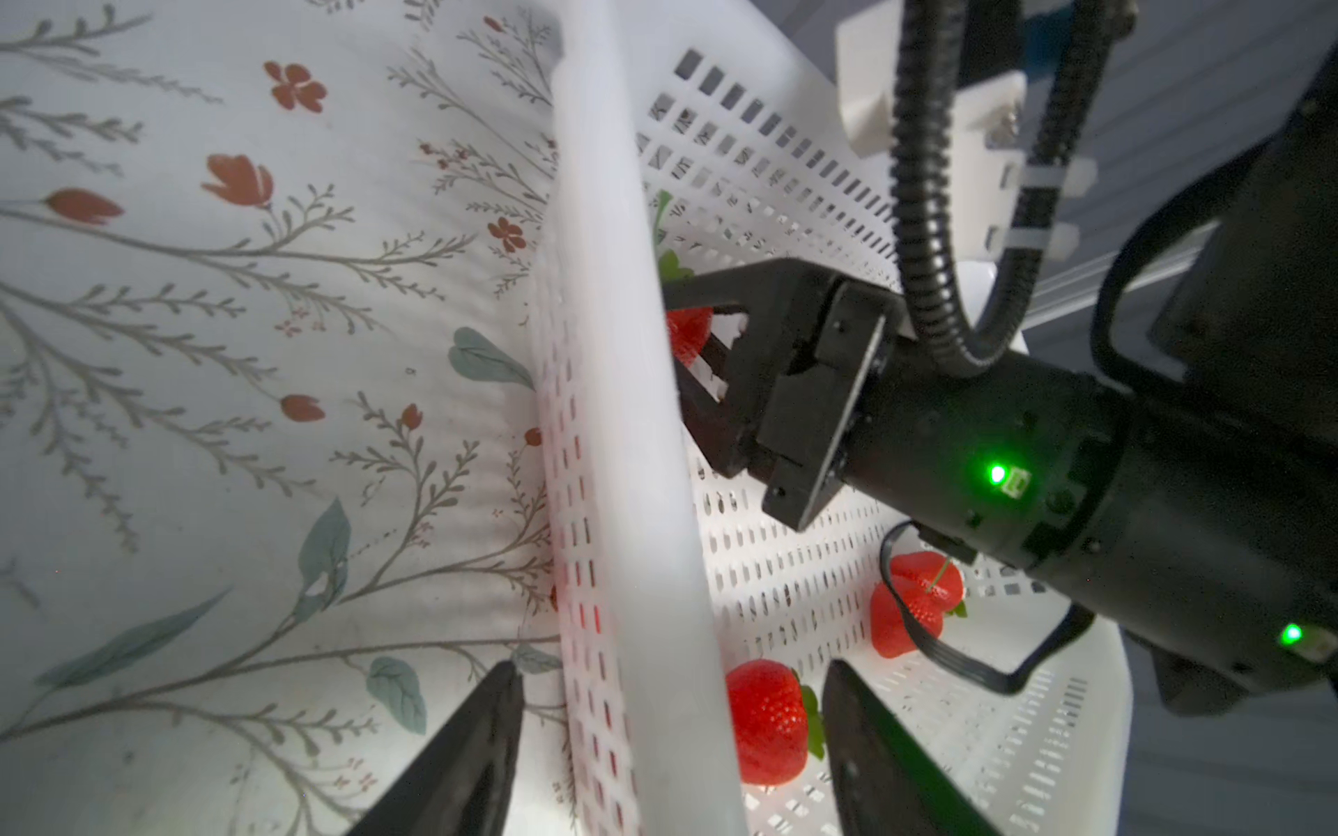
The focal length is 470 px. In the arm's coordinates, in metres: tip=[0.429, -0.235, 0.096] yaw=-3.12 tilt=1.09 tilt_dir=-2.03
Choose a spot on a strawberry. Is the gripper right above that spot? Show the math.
Strawberry: pixel (769, 715)
Spot straight below the gripper: (507, 672)
Gap right in the image ≈ 0.079 m
Gap up in the image ≈ -0.014 m
Image right, in the arm's axes = (cos(yaw), sin(yaw)) = (cos(-3.12), sin(-3.12)) = (-1.000, -0.022)
Image up, in the arm's axes = (-sin(yaw), cos(yaw)) = (0.022, -1.000)
Move = gap right · image right + gap up · image up = 0.079 · (-1.000, -0.022) + (-0.014) · (0.022, -1.000) = (-0.079, 0.012) m
Goal = tip + move = (0.429, -0.235) + (-0.079, 0.012) = (0.350, -0.223) m
Length of the move = √((-0.079)² + 0.012²) = 0.080 m
Lined up (within 0.02 m)? 0.080 ≥ 0.02, so no
